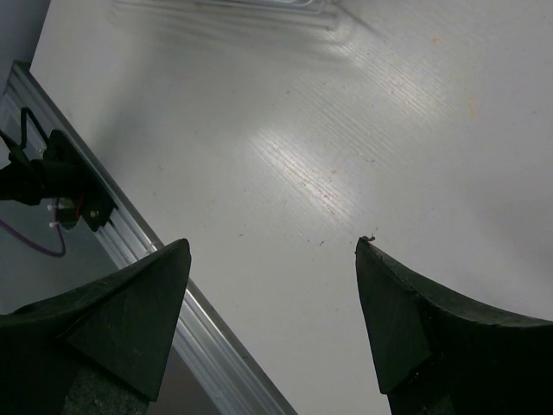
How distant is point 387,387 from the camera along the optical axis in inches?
4.02

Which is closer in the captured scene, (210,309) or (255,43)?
(255,43)

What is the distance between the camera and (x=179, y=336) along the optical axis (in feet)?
1.61

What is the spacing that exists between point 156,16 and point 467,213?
465 millimetres

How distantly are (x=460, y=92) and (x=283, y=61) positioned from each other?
7.34 inches

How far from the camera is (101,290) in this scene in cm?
8.9

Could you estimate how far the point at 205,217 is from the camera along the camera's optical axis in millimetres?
453

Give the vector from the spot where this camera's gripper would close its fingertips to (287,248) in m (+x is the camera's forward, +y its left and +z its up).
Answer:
(0.246, -0.010, -0.031)

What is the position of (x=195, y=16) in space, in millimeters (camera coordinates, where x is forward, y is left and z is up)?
(435, 113, 244)

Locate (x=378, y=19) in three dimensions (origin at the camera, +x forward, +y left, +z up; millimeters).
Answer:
(326, -92, 180)

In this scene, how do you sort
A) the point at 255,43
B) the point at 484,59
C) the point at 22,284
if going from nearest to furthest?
the point at 484,59 < the point at 255,43 < the point at 22,284

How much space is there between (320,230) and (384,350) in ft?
0.88

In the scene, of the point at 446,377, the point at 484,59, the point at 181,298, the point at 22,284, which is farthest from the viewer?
the point at 22,284

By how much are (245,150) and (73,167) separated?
12.91 inches

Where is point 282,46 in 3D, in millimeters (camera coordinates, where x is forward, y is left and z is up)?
(379, 1, 178)

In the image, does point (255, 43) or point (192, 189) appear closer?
point (255, 43)

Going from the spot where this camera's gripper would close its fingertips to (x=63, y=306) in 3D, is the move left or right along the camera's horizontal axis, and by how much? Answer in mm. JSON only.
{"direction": "left", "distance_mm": 44}

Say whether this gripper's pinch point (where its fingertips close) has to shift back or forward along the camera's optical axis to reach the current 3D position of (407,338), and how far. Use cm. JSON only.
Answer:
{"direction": "back", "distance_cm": 6.4}

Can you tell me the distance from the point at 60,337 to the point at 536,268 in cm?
33.4

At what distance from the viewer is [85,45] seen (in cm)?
55.2

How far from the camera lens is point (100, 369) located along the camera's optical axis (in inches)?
3.07

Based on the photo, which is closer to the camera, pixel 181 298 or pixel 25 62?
pixel 181 298

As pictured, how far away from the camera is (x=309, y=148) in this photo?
372 mm

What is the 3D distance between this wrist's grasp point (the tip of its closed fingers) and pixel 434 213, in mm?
221

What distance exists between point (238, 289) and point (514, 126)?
0.34 m

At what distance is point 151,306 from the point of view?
0.11 meters

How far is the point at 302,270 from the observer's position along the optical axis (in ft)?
1.27
